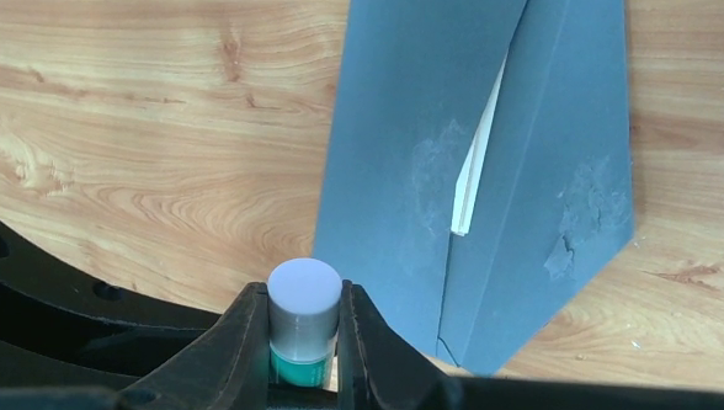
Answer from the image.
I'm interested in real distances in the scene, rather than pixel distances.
the spot at (420, 270) / the spot at (301, 209) distance - 3 inches
the spot at (94, 307) / the spot at (197, 94) distance - 10 inches
the spot at (170, 234) / the spot at (56, 253) distance - 6 inches
